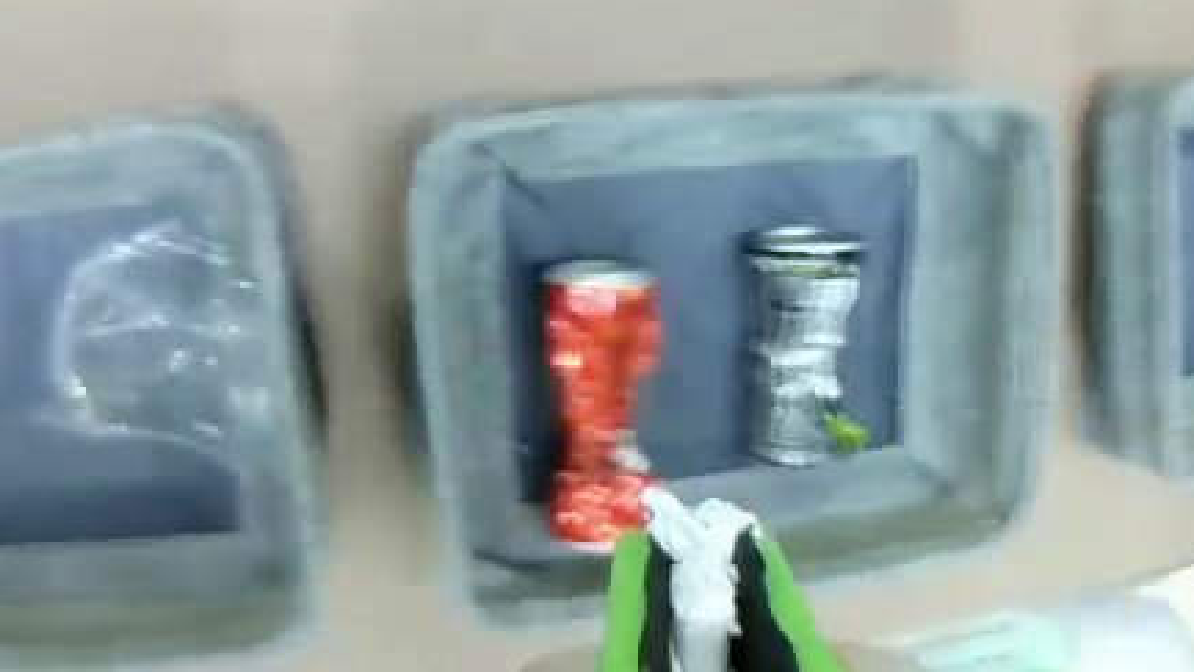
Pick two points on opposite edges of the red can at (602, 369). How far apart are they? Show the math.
True size ≈ 12.7 cm
Endpoints: (602, 261), (602, 546)
Size in pixels = 546 − 261 = 285 px
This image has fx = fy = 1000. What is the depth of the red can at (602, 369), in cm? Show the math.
Distance from the camera = focal length × true size / size in pixels = 1000 × 12.7 / 285 = 44.6 cm
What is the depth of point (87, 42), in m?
0.39
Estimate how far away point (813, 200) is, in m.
0.48
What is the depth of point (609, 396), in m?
0.44
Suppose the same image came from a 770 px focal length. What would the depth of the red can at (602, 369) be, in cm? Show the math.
Distance from the camera = focal length × true size / size in pixels = 770 × 12.7 / 285 = 34.3 cm
